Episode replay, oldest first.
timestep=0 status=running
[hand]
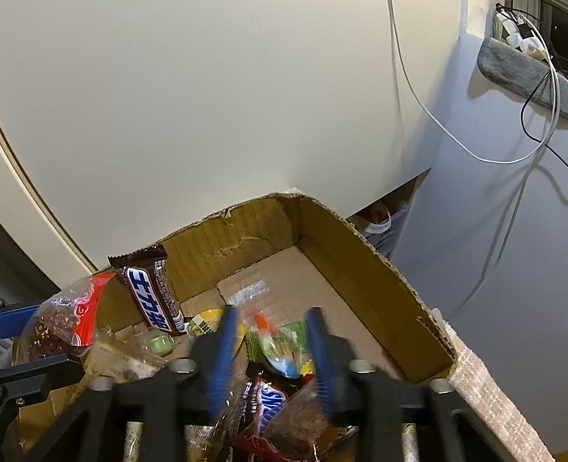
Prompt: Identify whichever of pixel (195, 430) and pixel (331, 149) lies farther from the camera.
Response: pixel (331, 149)

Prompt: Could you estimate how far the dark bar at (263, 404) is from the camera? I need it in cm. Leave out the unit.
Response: 12.8

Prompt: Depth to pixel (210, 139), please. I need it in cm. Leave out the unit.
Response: 22.4

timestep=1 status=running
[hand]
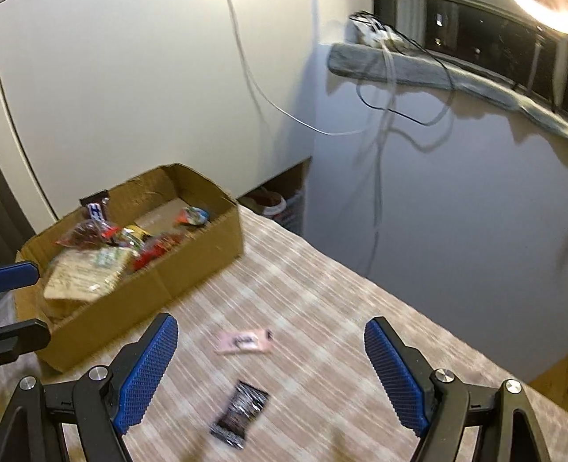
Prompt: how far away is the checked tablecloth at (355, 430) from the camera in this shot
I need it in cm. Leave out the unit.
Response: 16.4

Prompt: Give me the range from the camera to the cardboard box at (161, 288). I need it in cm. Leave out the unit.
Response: 23.0

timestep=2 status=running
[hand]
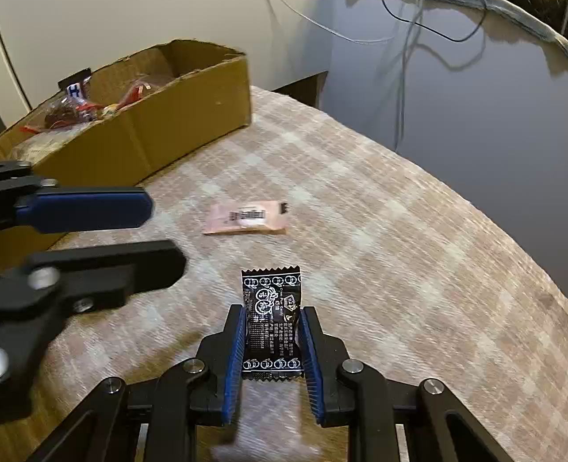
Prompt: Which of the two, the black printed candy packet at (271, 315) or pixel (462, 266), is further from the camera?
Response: pixel (462, 266)

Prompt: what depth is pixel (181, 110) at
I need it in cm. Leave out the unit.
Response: 16.5

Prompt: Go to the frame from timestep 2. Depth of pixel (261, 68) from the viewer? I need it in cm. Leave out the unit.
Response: 47.5

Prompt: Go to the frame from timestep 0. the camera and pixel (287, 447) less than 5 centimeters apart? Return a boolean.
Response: False

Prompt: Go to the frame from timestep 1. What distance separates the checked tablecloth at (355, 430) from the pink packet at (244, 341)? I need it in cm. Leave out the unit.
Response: 12.2

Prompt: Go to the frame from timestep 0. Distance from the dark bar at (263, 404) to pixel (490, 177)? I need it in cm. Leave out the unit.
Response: 54.8

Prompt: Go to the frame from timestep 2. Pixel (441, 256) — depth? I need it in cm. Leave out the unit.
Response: 14.7

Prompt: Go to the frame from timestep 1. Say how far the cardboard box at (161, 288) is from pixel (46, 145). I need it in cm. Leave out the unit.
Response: 27.1

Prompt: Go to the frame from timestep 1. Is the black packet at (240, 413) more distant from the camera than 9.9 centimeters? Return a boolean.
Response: True

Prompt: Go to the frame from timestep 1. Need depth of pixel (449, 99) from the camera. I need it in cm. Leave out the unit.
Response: 41.9

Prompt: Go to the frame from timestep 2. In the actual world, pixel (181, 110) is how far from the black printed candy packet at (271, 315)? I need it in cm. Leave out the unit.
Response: 14.5

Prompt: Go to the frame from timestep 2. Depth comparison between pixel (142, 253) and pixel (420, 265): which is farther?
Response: pixel (420, 265)

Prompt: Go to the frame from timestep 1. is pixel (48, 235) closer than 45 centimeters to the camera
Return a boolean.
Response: True

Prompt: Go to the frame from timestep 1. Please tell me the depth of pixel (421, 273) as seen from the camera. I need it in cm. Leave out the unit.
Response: 67.2

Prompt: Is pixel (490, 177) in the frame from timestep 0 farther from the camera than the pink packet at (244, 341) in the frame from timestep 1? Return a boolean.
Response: True

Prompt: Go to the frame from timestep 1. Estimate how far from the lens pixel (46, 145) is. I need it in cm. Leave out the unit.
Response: 25.1

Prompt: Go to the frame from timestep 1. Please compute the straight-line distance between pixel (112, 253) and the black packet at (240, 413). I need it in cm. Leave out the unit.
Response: 21.0

